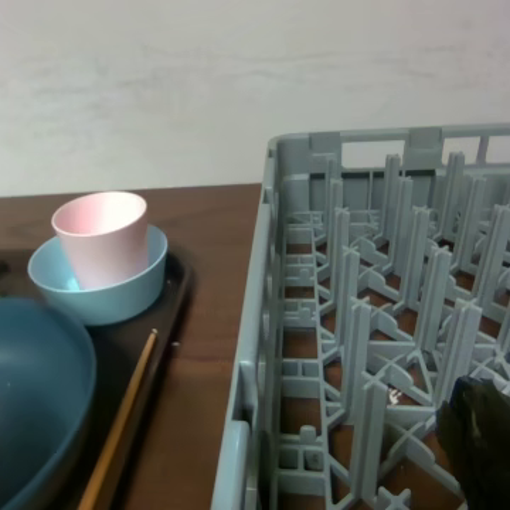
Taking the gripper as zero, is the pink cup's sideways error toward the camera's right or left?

Left

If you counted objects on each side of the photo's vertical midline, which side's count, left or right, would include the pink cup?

Left

